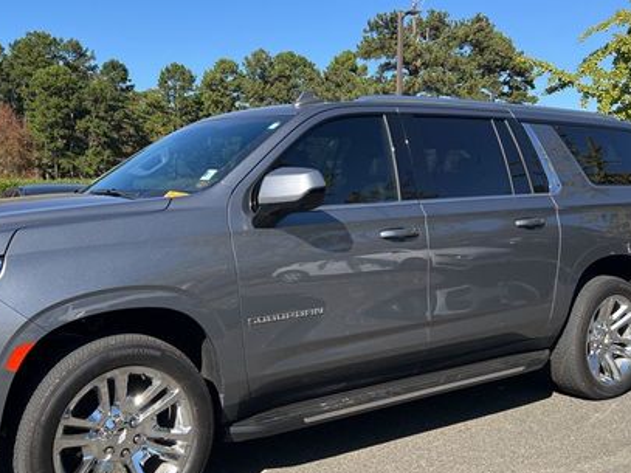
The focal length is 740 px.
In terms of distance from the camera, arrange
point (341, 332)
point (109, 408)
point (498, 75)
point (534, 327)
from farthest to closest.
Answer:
point (498, 75) > point (534, 327) > point (341, 332) > point (109, 408)

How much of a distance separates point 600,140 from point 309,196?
293cm

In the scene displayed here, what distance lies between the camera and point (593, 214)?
494cm

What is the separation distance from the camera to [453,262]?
13.4 feet

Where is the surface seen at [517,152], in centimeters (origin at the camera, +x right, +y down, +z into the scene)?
(126, -53, 472)

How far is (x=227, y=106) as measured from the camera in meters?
68.7

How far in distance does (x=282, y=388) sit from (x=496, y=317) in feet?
4.82

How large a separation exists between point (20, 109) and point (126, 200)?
7974 cm

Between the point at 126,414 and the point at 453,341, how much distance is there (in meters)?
1.90

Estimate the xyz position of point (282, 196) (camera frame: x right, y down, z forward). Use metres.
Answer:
(-0.15, -0.18, 3.27)

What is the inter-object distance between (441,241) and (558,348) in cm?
148

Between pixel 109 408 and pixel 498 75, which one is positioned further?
pixel 498 75

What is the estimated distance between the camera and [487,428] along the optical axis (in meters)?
4.52

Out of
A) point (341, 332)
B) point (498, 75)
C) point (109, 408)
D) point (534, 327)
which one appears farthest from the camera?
point (498, 75)

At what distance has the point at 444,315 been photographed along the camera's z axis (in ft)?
13.4

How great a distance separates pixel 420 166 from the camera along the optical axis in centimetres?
414

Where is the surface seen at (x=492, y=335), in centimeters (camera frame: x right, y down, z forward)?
(102, 58, 437)

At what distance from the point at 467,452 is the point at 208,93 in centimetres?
6798

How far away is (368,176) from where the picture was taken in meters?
3.92

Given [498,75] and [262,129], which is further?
[498,75]

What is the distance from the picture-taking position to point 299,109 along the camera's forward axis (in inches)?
153

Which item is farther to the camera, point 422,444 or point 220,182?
point 422,444

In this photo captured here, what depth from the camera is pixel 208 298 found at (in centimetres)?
323
